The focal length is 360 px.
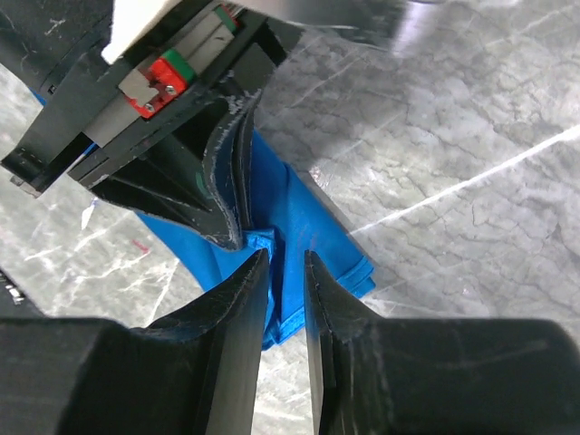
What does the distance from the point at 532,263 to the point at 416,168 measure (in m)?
0.07

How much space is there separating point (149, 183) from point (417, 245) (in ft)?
0.42

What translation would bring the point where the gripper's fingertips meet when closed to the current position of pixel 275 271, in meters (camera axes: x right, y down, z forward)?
(-0.006, 0.012, 0.043)

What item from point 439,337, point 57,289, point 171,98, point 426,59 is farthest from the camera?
point 57,289

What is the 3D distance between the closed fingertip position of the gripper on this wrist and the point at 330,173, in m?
0.06

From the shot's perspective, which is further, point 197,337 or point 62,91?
point 62,91

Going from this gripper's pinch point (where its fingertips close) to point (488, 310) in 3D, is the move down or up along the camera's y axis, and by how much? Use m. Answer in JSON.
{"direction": "down", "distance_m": 0.028}

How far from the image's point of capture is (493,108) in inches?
6.00

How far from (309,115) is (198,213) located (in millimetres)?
74

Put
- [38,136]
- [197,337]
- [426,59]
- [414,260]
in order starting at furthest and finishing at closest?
[414,260] > [426,59] > [38,136] > [197,337]

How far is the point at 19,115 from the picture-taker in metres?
0.26

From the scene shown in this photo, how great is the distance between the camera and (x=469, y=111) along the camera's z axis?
0.16m

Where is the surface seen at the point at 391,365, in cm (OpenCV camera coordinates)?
(0.9, 1.4, 3.3)

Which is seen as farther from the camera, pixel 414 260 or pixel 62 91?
pixel 414 260

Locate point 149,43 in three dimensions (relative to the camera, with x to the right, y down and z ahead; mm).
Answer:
(-33, -38, 79)

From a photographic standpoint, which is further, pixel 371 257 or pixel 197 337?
pixel 371 257

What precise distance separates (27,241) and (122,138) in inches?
10.09

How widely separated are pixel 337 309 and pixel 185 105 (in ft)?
0.20

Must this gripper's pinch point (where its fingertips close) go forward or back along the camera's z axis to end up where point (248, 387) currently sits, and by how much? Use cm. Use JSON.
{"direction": "back", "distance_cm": 3.8}

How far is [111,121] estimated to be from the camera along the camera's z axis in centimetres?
9.7

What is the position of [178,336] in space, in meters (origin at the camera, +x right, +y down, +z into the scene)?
(-0.021, 0.021, 0.062)

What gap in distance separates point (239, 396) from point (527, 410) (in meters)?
0.08

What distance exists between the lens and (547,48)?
5.56 inches

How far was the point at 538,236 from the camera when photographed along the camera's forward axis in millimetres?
157

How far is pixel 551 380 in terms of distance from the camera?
0.100 ft

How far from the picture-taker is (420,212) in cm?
17.3

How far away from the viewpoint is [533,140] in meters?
0.15
